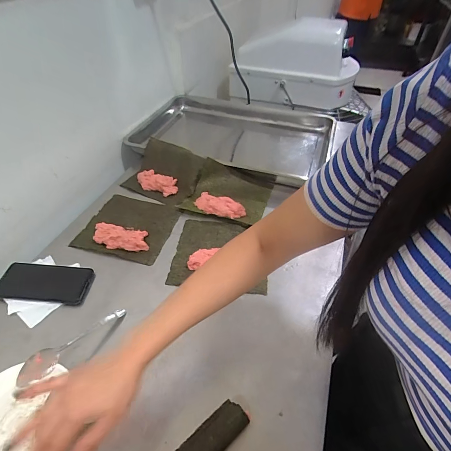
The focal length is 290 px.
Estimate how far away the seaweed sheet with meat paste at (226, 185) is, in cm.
72.8
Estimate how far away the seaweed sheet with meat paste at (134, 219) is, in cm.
65.8
